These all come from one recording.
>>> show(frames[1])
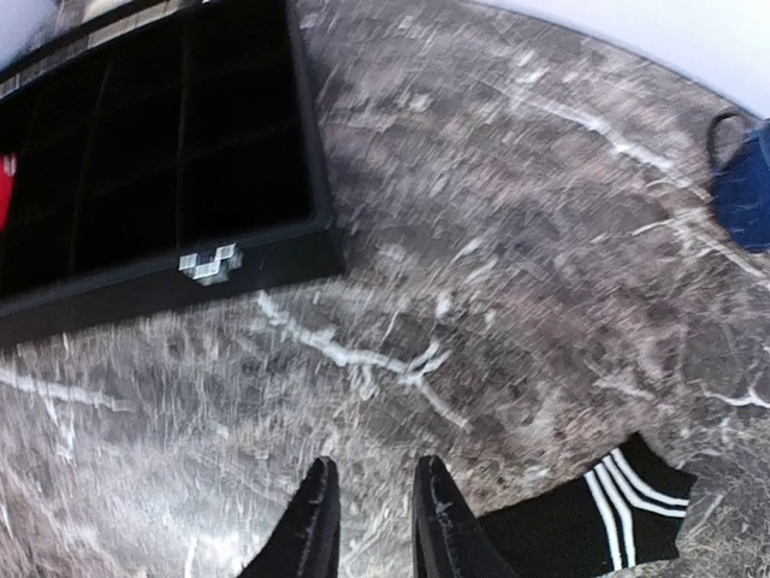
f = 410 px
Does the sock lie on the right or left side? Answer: right
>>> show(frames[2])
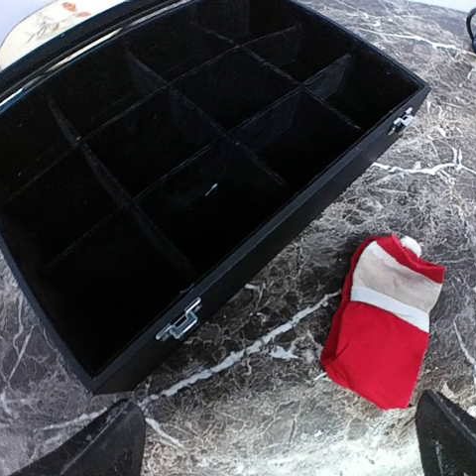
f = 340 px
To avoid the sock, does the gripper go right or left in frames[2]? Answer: left
